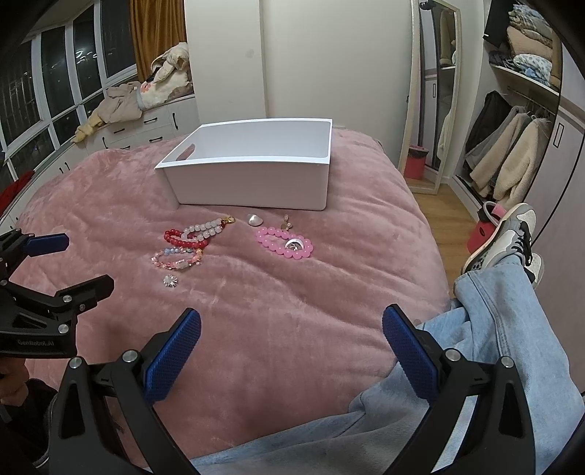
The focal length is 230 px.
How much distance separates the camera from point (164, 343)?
0.072 metres

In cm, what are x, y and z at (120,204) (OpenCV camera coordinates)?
(-40.3, -9.2, 41.1)

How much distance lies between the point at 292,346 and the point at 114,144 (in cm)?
214.5

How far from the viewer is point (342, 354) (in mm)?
217

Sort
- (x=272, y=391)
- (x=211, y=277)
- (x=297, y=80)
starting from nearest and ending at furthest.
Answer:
(x=272, y=391) < (x=211, y=277) < (x=297, y=80)

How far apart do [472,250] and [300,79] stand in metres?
1.355

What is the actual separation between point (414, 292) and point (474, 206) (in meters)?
1.435

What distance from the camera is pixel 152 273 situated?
28.9cm

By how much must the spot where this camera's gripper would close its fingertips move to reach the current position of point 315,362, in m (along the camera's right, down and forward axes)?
(0.023, 0.088, 0.082)

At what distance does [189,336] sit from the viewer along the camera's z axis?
91 millimetres

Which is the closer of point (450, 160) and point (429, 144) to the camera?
point (450, 160)

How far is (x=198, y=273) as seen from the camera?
0.290m

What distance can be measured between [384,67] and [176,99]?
135.5 cm

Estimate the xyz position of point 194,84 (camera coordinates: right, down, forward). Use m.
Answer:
(-0.521, -0.849, 0.892)

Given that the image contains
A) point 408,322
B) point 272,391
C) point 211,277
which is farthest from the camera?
point 211,277

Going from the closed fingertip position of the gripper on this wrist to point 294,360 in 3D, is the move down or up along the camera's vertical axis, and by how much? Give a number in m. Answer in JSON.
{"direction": "down", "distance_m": 0.085}

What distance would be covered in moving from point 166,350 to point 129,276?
0.299 metres

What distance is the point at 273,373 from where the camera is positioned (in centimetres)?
20.3

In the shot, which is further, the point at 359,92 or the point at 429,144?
the point at 429,144

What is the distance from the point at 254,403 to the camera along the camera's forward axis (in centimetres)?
18.2

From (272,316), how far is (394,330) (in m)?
0.174

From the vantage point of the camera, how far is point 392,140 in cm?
125.9

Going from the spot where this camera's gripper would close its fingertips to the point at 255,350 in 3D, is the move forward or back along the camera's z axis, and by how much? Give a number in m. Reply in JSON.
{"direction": "forward", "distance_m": 0.089}

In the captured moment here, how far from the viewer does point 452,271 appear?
923 millimetres

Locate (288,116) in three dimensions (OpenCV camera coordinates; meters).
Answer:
(-0.024, -0.754, 1.179)

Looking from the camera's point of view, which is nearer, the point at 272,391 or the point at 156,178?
the point at 272,391

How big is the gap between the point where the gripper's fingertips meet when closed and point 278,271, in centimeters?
16.0
